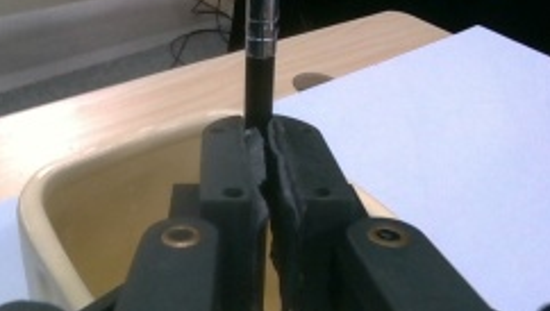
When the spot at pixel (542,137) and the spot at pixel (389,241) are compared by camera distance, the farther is the spot at pixel (542,137).
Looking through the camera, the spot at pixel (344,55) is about 50.3 cm away.
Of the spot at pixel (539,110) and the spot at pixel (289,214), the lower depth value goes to the spot at pixel (289,214).
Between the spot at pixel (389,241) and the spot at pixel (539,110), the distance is 42.8 cm.
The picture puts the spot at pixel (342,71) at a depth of 47.6 cm.
